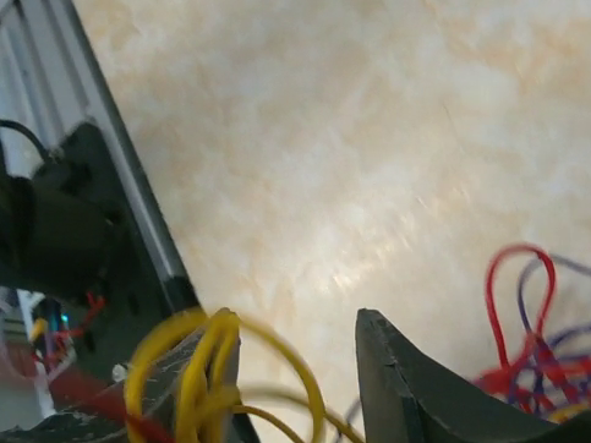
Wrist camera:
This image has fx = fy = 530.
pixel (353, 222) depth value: 26 cm
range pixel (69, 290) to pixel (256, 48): 18 cm
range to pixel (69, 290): 31 cm
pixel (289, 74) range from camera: 31 cm
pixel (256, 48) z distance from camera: 33 cm
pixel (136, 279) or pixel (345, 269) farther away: pixel (136, 279)
